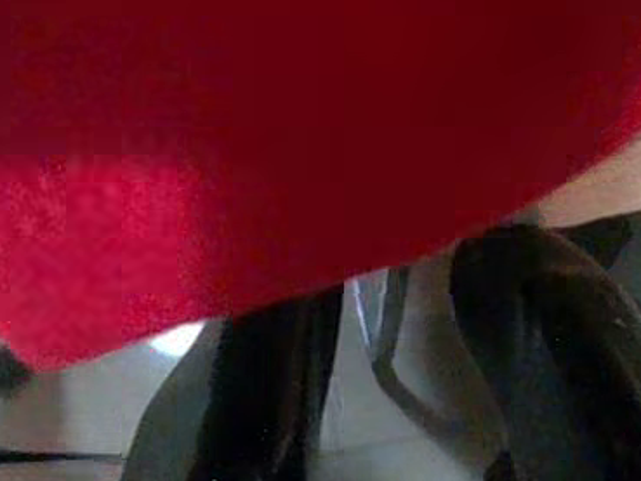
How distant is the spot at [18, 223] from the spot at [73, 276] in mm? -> around 7 millimetres
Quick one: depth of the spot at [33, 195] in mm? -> around 62 millimetres
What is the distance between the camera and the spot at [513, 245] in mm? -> around 76 millimetres
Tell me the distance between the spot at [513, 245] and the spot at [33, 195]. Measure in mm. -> around 48 millimetres
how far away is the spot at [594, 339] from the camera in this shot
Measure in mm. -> around 66 millimetres
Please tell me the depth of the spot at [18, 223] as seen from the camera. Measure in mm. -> around 63 millimetres
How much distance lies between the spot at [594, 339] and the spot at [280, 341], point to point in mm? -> around 29 millimetres
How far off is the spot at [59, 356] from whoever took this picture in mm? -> around 68 millimetres
